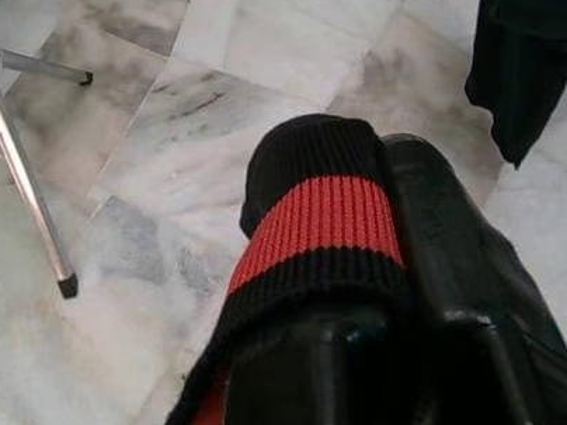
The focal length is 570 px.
The depth of the surface at (80, 305) is 86 cm.
The z-distance from the camera to the surface at (76, 54) is 113 cm.
The actual distance between the surface at (320, 83) and the surface at (143, 25) is close to 41 cm.
The picture puts the surface at (143, 25) at a depth of 114 cm.
In this image, the depth of the surface at (265, 58) is roughly 105 cm.
As for the surface at (320, 83) and the surface at (32, 363), the farther away is the surface at (320, 83).
